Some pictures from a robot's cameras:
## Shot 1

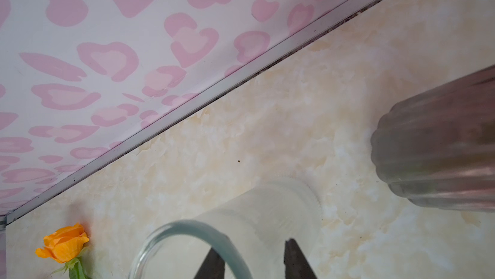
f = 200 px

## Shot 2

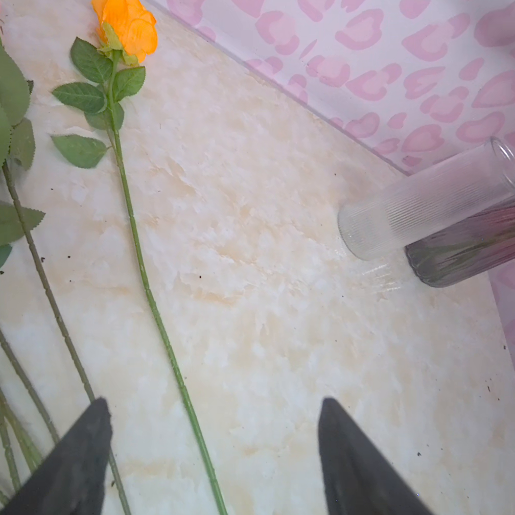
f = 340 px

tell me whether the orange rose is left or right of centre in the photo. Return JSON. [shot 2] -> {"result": "left"}
